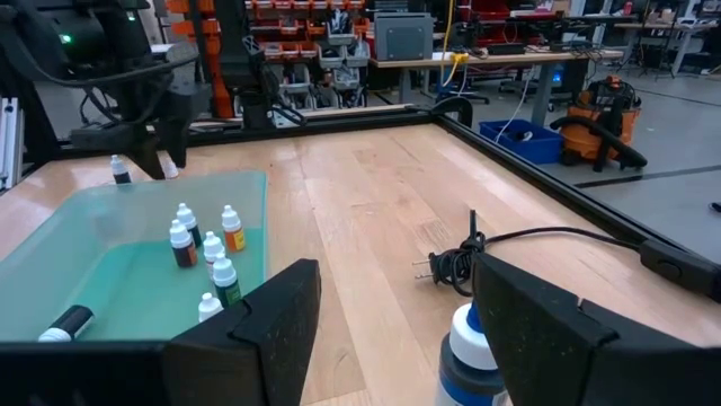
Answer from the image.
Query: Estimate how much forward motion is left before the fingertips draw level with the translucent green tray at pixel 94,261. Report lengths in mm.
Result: Close to 231 mm.
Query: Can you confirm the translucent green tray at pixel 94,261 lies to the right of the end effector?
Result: No.
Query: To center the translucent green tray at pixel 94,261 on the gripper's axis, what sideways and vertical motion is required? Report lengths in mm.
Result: Move the gripper 288 mm left and 129 mm down.
